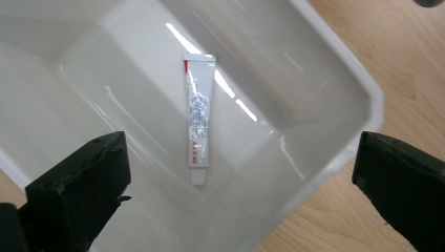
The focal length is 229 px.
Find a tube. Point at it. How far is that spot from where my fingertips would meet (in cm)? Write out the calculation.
Where the fingertips would meet: pixel (240, 139), depth ≈ 11.2 cm
Tube: pixel (197, 116), depth ≈ 24.3 cm
Forward = object depth - fingertip depth = 24.3 - 11.2 = 13.1 cm
Right of the fingertips ≈ -3.5 cm
Down from the fingertips ≈ -1.7 cm
Distance = √(forward² + right² + down²) = √(13.1² + (-3.5)² + (-1.7)²) = 13.7 cm
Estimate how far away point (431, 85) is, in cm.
26.1
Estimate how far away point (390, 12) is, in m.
0.259
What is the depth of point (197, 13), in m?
0.246
